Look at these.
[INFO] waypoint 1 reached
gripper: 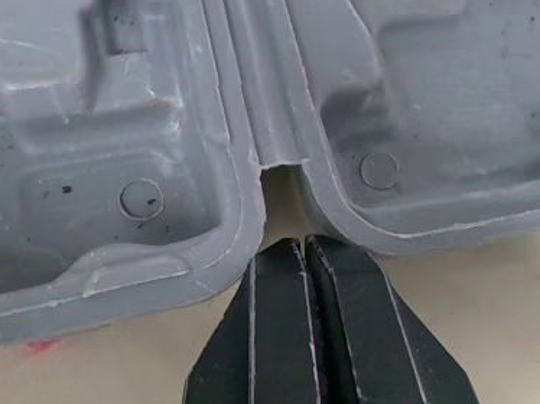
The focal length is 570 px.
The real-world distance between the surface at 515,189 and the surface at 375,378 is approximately 6 centimetres.
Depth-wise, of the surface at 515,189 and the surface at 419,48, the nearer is the surface at 515,189.
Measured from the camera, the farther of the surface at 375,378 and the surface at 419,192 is the surface at 419,192.
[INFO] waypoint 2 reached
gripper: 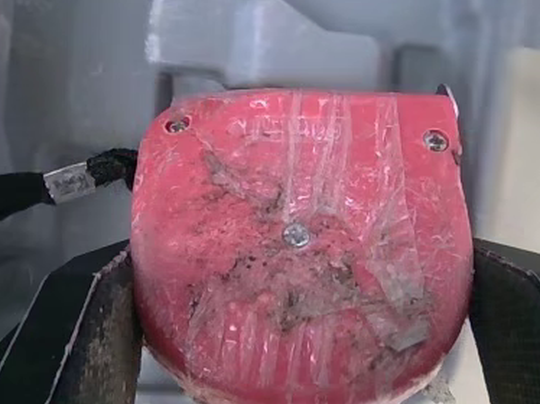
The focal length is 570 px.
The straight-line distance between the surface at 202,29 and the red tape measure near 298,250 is 5 centimetres.
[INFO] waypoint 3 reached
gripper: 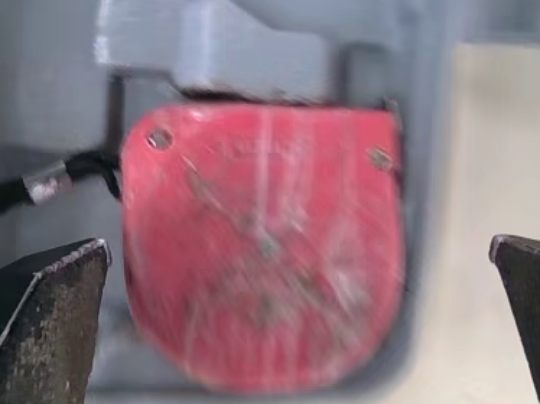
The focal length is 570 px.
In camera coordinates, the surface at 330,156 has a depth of 12 centimetres.
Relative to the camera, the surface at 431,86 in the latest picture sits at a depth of 13 centimetres.
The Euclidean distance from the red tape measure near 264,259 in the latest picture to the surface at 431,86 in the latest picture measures 5 centimetres.
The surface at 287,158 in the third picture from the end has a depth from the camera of 9 centimetres.
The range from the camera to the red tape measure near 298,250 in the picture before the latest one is 9 centimetres.
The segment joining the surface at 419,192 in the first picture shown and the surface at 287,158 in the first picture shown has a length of 3 centimetres.
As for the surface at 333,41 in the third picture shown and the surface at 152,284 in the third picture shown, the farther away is the surface at 333,41 in the third picture shown.
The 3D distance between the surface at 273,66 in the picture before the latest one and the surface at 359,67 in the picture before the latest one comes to 2 centimetres.
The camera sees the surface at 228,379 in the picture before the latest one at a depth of 8 centimetres.
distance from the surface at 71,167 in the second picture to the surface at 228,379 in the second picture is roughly 5 centimetres
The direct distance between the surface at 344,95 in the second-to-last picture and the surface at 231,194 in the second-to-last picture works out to 3 centimetres.
